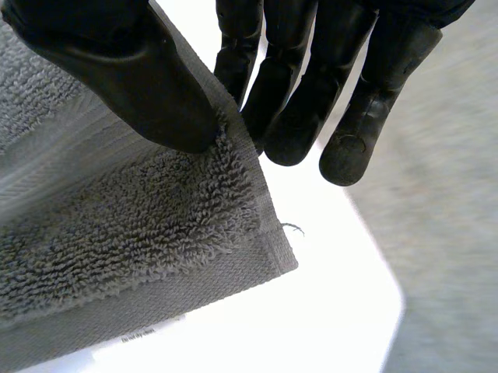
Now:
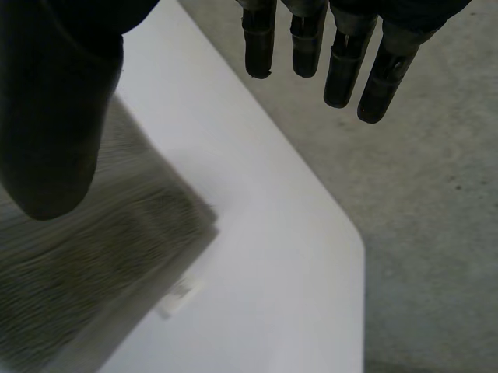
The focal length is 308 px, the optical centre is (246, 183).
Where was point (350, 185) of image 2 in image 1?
[398, 246]
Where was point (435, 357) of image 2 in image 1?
out of view
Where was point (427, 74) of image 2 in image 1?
[491, 159]
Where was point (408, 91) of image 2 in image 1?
[469, 171]
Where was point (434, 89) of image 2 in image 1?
[497, 175]
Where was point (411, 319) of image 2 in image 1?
out of view
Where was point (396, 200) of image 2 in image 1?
[443, 272]
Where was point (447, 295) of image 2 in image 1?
out of view
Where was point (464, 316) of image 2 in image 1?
out of view
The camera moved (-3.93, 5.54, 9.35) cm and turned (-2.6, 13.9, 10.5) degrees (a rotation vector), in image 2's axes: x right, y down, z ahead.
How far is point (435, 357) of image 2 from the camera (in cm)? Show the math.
In image 1: out of view, so can't triangulate
Depth: about 74.0 cm
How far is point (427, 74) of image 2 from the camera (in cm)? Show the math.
In image 1: (491, 159)
Lens distortion: small
With the camera's turn undone = (491, 159) rotated by (2.6, -13.9, -10.5) degrees = (380, 117)
Parallax in x = 380 - 427 = -47 px
Pixels from centre = 380 - 246 = 134 px
Depth = (focal length * move right - pixels from centre * move ahead) / parallax = (308 * (-3.93) - 134 * 9.35) / (-47) = (-1210.44 - 1252.9) / (-47) = -2463.34 / (-47) = 52.4 cm
